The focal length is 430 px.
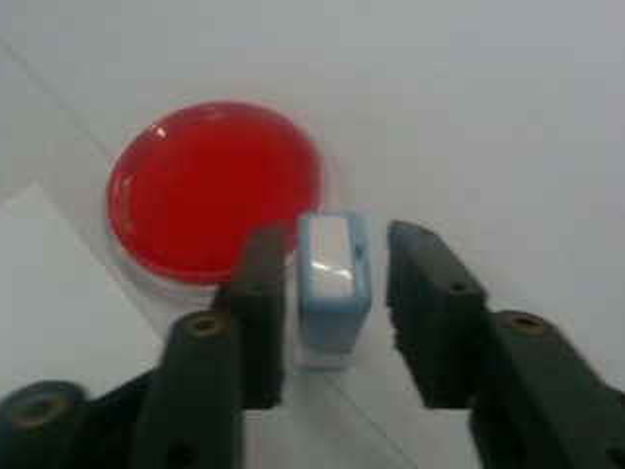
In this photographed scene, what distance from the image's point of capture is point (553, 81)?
190mm

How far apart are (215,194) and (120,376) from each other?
0.221 feet

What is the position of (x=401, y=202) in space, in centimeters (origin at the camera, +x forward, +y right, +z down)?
(16.2, 3.4, -1.2)

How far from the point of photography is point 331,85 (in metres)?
0.191

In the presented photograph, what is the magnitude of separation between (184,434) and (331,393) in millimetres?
89

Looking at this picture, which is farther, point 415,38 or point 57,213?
point 415,38

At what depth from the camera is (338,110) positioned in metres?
0.184

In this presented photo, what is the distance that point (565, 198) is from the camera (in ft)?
0.532

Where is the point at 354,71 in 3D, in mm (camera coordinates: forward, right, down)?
(195, 19, -75)

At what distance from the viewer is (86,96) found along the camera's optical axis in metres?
0.189

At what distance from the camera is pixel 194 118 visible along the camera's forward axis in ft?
0.538

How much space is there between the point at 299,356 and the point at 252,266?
61mm

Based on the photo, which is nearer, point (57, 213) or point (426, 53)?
point (57, 213)

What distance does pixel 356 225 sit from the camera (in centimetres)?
8.4

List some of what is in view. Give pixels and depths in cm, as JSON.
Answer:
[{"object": "small blue-and-white stamp", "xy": [333, 288], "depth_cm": 9.1}]

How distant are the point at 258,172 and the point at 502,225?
0.091 metres

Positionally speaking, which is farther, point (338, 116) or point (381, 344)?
point (338, 116)

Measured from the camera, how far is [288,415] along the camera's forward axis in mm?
128
